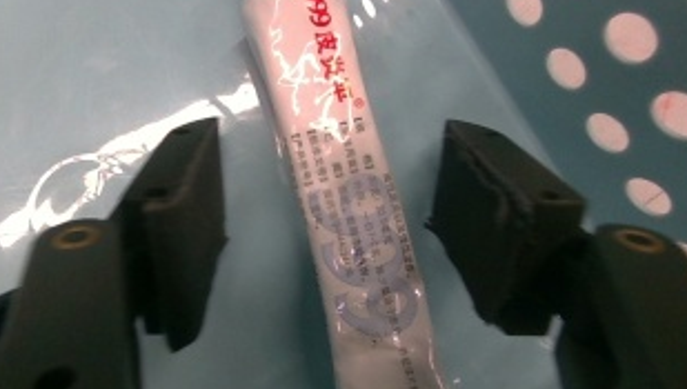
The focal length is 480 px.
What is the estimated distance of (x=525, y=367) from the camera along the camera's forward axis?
11.6 cm

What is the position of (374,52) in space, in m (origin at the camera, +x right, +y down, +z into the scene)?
(0.007, -0.033, 0.114)

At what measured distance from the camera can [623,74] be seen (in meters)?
0.088

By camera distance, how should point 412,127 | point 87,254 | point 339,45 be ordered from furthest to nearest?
point 412,127 → point 339,45 → point 87,254

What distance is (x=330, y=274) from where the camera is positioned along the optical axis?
0.092m

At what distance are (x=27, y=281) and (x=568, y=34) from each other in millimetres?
98

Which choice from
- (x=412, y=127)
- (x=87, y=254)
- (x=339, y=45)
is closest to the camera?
(x=87, y=254)

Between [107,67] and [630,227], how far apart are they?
105 millimetres

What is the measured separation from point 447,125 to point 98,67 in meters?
0.077

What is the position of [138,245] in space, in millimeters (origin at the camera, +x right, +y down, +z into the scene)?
(-32, 8, 73)

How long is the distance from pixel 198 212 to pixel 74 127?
0.148 ft

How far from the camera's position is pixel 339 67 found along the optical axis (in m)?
0.091

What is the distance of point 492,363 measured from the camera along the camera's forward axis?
0.115 metres

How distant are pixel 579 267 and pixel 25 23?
0.119m

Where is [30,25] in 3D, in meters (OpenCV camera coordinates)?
(-0.069, -0.037, 0.101)

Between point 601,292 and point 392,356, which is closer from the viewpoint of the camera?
point 601,292

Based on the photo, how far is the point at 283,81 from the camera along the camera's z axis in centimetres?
9.1

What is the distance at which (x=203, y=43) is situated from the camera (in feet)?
0.352

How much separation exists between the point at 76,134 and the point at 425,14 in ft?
0.277

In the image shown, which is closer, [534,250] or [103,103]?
[534,250]

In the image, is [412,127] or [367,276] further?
[412,127]

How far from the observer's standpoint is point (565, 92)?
0.334 ft

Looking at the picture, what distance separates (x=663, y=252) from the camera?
74 mm
